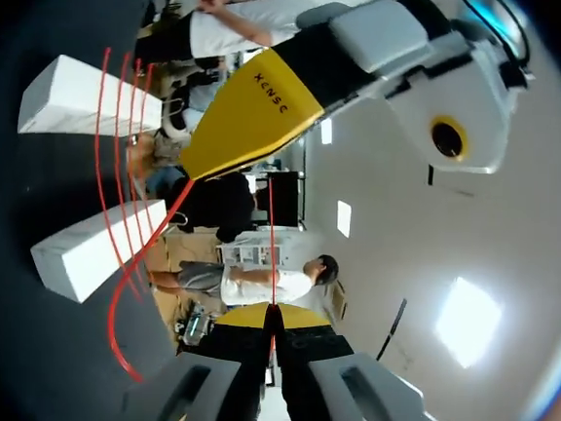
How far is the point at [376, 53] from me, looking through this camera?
About 4.3 cm.

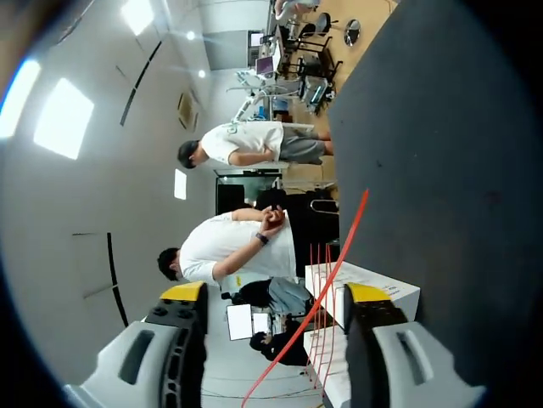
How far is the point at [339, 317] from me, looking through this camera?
About 24.2 cm.

